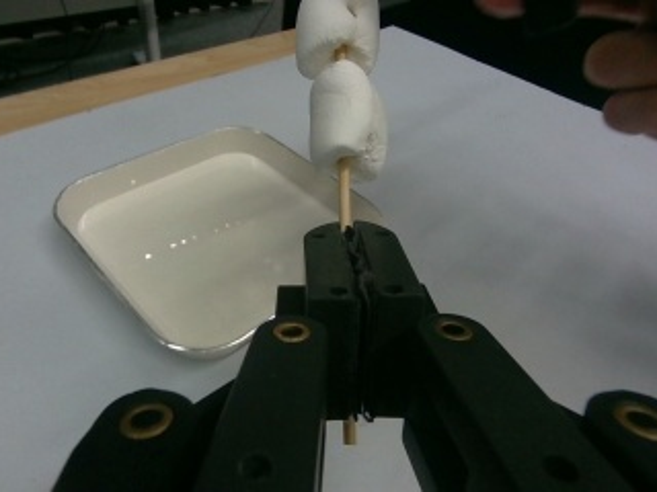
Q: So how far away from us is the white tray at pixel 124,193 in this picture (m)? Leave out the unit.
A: 0.279
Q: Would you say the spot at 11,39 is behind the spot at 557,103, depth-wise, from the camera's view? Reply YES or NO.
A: YES
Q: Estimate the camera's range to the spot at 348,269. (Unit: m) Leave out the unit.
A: 0.087
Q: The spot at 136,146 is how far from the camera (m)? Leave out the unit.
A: 0.322
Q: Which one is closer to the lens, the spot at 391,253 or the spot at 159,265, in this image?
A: spot at 391,253
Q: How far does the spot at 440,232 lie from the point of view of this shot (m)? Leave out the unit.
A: 0.297
